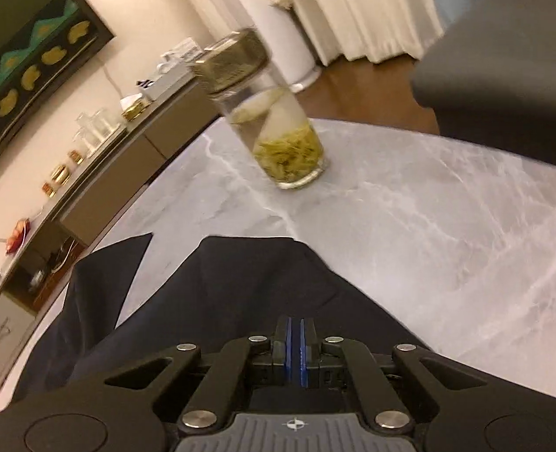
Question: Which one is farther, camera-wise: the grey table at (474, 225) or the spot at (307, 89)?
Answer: spot at (307, 89)

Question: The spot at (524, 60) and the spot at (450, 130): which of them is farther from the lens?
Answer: spot at (450, 130)

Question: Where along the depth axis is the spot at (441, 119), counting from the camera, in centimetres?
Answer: 57.3

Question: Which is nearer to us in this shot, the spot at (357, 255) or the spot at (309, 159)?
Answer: spot at (357, 255)

